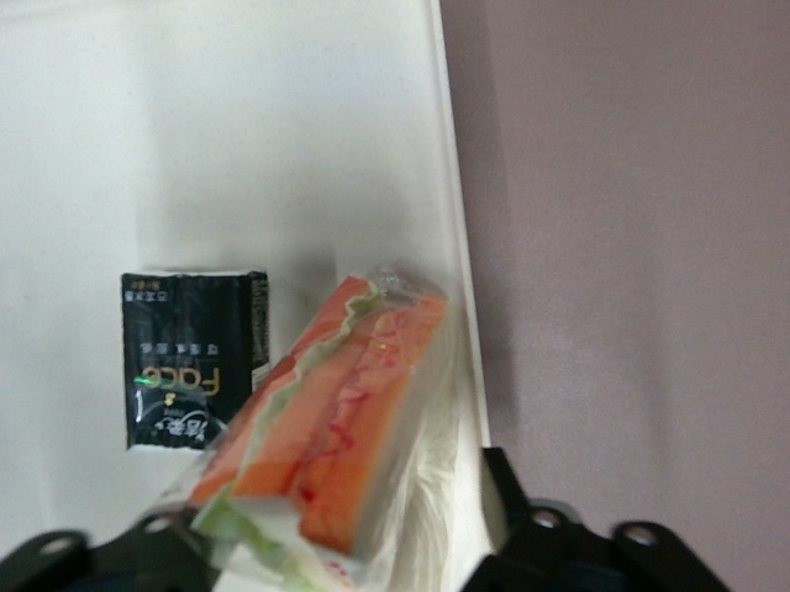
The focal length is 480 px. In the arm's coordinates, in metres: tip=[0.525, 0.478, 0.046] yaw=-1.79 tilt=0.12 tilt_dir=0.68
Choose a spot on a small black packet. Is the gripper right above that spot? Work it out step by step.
Small black packet: pixel (191, 358)
Spot straight below the gripper: (370, 459)
Error right in the image ≈ -0.073 m
Error up in the image ≈ 0.030 m
Image right, in the arm's axes = (cos(yaw), sin(yaw)) = (cos(-1.79), sin(-1.79)) = (-0.217, -0.976)
Image up, in the arm's axes = (-sin(yaw), cos(yaw)) = (0.976, -0.217)
Move = error right × image right + error up × image up = -0.073 × (-0.217, -0.976) + 0.030 × (0.976, -0.217) = (0.045, 0.065) m
Target = tip + move = (0.525, 0.478) + (0.045, 0.065) = (0.570, 0.543) m
Distance to move = √(0.045² + 0.065²) = 0.079 m
Lined up (within 0.02 m)? 0.079 ≥ 0.02, so no
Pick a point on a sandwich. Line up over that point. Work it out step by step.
Sandwich: pixel (335, 415)
Spot straight below the gripper: (370, 459)
Error right in the image ≈ -0.003 m
Error up in the image ≈ 0.025 m
Image right, in the arm's axes = (cos(yaw), sin(yaw)) = (cos(-1.79), sin(-1.79)) = (-0.217, -0.976)
Image up, in the arm's axes = (-sin(yaw), cos(yaw)) = (0.976, -0.217)
Move = error right × image right + error up × image up = -0.003 × (-0.217, -0.976) + 0.025 × (0.976, -0.217) = (0.025, -0.002) m
Target = tip + move = (0.525, 0.478) + (0.025, -0.002) = (0.550, 0.476) m
Distance to move = √(0.025² + (-0.002)²) = 0.025 m
Already lined up (within 0.02 m)? 0.025 ≥ 0.02, so no
